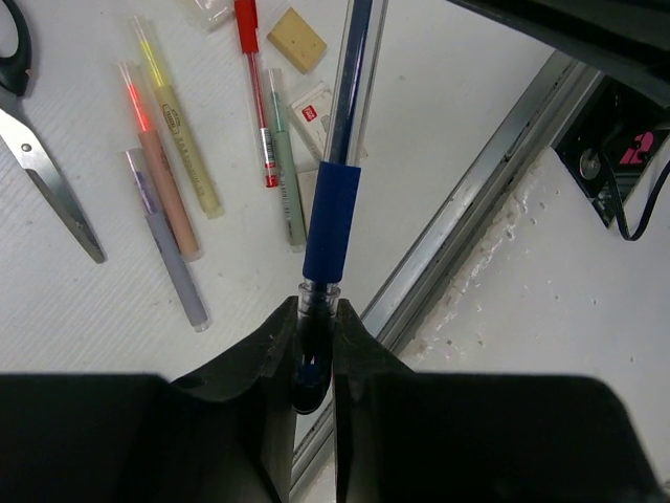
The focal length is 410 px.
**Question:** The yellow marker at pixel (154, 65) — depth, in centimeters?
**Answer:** 23.0 cm

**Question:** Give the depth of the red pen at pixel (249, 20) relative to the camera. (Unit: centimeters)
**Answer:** 24.4 cm

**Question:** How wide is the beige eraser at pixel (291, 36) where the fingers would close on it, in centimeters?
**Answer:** 3.2 cm

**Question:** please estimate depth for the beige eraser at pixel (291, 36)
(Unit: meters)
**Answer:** 0.252 m

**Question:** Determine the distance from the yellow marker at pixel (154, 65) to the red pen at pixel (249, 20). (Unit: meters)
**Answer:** 0.063 m

